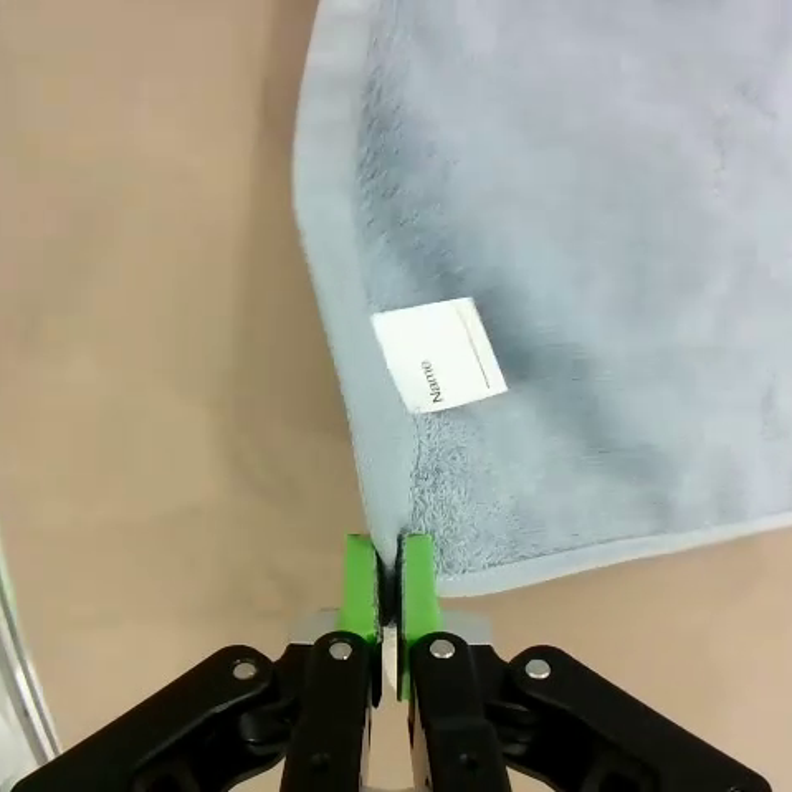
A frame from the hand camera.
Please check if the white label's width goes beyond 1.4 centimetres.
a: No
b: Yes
b
